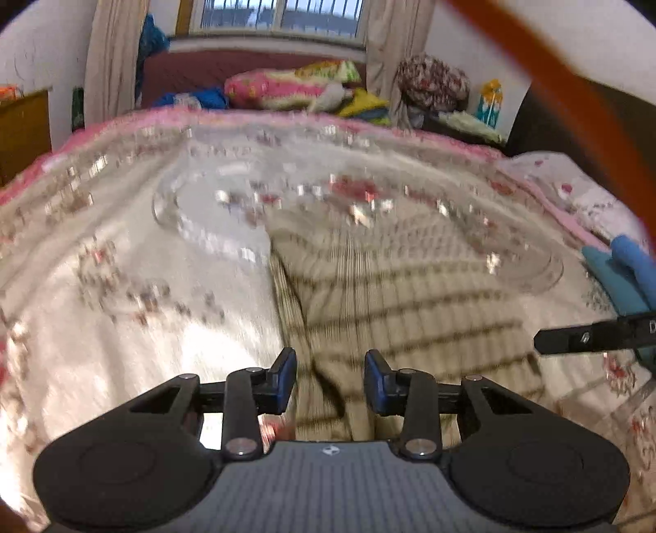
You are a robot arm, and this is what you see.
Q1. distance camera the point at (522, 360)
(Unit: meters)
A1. about 0.188 meters

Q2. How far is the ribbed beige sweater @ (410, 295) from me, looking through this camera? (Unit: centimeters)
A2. about 19.7 centimeters

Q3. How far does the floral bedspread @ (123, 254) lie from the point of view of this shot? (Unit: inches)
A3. about 10.0 inches

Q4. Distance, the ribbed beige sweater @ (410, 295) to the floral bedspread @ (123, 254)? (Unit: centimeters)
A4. about 26.6 centimeters

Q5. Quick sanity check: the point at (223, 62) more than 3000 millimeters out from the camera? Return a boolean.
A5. false

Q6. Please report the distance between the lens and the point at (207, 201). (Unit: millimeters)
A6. about 361 millimeters

